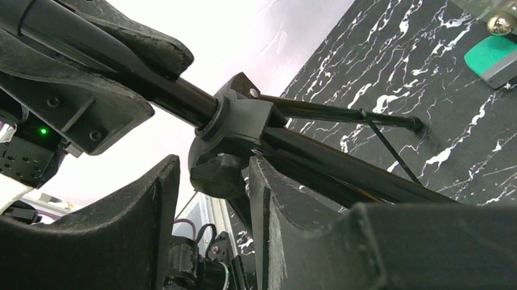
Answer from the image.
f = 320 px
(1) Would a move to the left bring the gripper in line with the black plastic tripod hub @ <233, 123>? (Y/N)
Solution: N
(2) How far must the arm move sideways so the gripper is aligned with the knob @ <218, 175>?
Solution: right: 0.3 centimeters
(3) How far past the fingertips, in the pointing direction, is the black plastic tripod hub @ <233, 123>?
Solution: 1.5 centimeters
